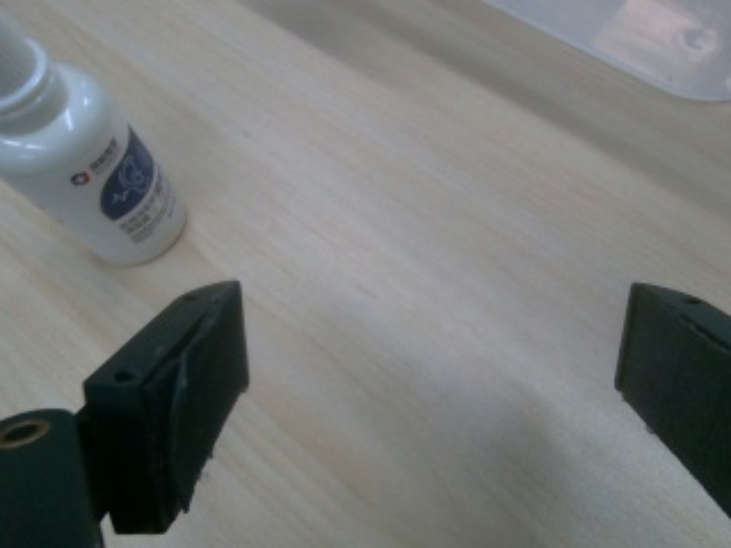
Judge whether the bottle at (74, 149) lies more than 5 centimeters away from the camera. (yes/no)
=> Yes.
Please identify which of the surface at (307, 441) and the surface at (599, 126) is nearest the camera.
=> The surface at (307, 441).
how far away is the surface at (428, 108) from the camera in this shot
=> ~17.0 centimeters.
